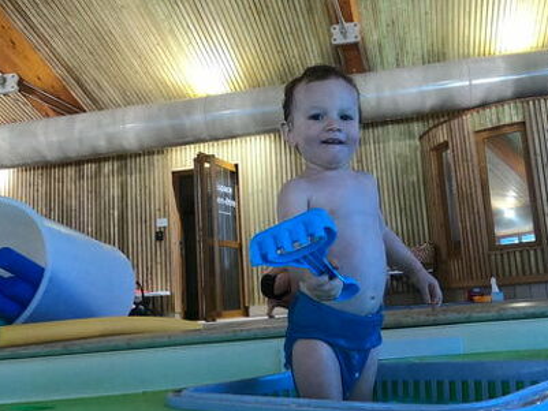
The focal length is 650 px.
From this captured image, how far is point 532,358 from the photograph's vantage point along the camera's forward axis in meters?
1.39

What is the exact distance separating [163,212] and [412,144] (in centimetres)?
390

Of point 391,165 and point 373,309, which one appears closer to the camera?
point 373,309

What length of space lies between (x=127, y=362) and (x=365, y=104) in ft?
18.9

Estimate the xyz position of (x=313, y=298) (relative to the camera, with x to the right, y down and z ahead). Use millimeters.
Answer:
(97, 220, 1529)

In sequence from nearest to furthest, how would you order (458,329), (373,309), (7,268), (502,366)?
(502,366), (373,309), (458,329), (7,268)

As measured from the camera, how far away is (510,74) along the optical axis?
7.60m

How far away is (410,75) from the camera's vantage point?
803 cm

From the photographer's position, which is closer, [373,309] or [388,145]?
[373,309]

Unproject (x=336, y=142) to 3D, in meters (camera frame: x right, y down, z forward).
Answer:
(0.18, -0.17, 1.78)

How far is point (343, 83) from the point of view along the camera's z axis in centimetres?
177

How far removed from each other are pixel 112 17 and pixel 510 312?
282 inches

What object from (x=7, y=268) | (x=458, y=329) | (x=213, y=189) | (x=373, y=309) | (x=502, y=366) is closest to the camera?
(x=502, y=366)

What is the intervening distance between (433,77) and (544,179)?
185 centimetres

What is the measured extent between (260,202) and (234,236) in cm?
64

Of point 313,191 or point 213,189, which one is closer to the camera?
point 313,191

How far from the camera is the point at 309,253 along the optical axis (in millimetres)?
1155

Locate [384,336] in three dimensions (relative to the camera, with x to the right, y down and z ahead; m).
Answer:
(0.49, 0.58, 2.81)

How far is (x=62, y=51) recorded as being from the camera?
30.2ft

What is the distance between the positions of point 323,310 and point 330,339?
0.23 feet

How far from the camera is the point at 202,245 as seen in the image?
8831 millimetres

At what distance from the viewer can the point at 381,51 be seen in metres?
8.75

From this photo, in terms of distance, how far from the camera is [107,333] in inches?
154
